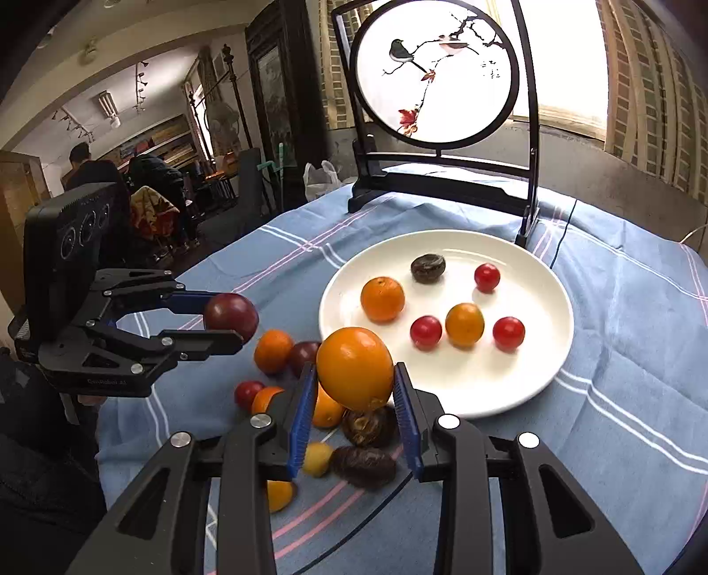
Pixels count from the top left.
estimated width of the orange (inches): 1.3
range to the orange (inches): 4.2
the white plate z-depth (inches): 6.4
